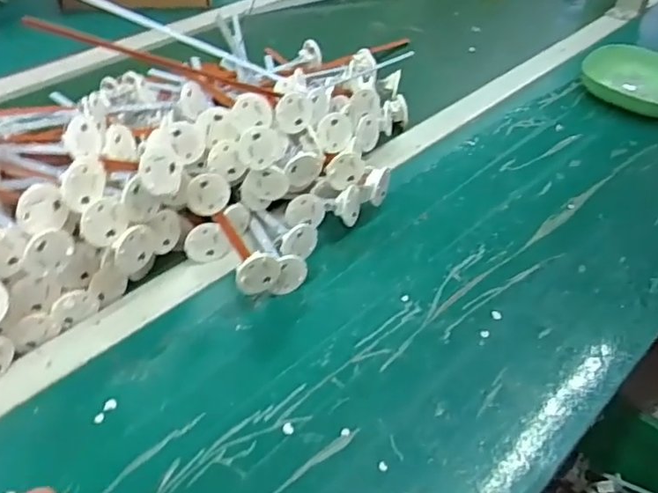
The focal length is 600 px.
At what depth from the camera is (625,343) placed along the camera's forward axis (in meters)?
0.50

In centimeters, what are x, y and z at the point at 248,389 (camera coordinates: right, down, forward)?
(-6.1, 10.9, 45.7)

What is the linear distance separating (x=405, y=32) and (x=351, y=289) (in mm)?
532

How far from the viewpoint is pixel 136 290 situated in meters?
0.52

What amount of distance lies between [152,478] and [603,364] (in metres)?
0.35

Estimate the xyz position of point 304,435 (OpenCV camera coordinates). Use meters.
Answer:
(-0.018, 0.136, 0.433)

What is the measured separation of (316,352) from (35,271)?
0.22m

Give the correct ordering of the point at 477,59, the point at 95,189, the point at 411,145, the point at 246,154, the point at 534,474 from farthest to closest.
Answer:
the point at 477,59 → the point at 411,145 → the point at 246,154 → the point at 95,189 → the point at 534,474

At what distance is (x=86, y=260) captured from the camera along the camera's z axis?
1.601 ft

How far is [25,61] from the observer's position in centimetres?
83.9

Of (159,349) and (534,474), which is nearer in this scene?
(534,474)

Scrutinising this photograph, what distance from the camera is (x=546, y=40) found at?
0.88 meters

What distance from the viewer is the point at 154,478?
40.4cm

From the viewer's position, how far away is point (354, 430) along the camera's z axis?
44.1 cm

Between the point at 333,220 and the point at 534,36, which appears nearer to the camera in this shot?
the point at 333,220

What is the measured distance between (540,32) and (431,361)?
0.62 m

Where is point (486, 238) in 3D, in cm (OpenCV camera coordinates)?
(15.0, -0.8, 58.3)

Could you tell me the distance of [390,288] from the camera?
53.6cm

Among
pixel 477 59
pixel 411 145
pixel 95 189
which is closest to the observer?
pixel 95 189

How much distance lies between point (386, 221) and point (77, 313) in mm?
288

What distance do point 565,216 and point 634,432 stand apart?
481mm

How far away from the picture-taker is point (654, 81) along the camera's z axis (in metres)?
0.77
